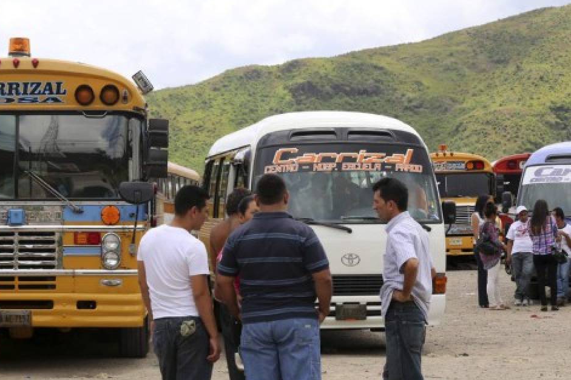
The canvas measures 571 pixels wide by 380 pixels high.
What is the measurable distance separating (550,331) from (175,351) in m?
10.2

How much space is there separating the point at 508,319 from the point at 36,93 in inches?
345

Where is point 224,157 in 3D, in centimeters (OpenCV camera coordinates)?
(-84, -45, 1730)

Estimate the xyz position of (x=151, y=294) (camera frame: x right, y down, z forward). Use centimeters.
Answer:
(-81, 63, 757)

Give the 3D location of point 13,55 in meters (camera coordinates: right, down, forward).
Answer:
(-2.94, -1.45, 13.45)

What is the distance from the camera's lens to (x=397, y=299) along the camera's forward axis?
803 cm

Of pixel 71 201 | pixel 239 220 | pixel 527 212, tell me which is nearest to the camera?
pixel 239 220

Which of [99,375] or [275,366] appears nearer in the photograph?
[275,366]

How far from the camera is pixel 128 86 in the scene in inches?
508

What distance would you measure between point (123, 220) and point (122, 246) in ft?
0.84

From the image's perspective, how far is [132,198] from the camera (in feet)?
39.9

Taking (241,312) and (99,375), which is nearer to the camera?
(241,312)

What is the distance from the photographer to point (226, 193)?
16.3 metres

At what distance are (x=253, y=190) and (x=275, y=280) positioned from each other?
7.04 metres

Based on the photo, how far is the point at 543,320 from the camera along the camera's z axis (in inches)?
726

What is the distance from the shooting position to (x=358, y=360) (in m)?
13.7

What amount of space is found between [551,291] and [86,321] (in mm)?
9768

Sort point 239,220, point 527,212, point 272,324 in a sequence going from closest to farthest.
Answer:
point 272,324 → point 239,220 → point 527,212

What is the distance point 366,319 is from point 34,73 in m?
4.39

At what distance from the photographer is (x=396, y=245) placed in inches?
316

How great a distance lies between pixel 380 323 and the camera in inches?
536

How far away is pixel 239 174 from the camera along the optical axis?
15.2 metres

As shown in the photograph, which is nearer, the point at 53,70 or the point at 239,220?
the point at 239,220
